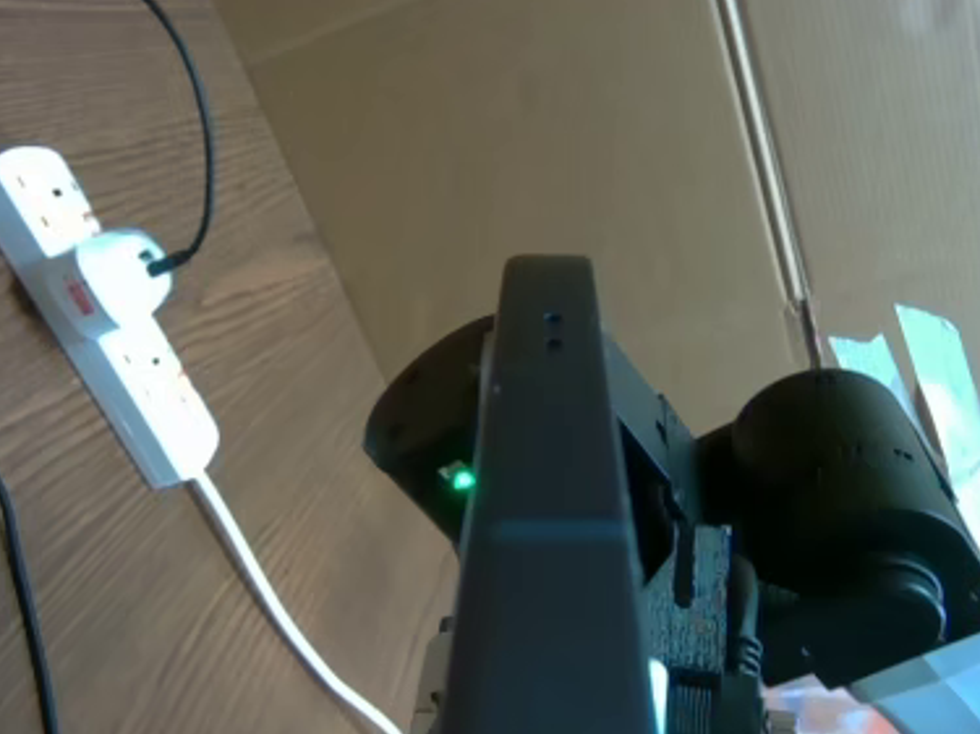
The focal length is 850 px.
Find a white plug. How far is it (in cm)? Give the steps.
Position in the image: (82, 267)
Edge pixels: (18, 150), (211, 455)
Size in pixels = sqrt((211 - 18)^2 + (455 - 150)^2) = 361 px
Actual size: about 20.0 cm
Depth = focal length * actual size / size in pixels = 850 * 20.0 / 361 = 47.1 cm
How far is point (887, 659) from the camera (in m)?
0.232
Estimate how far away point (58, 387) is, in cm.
46.9
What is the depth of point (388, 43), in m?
0.770
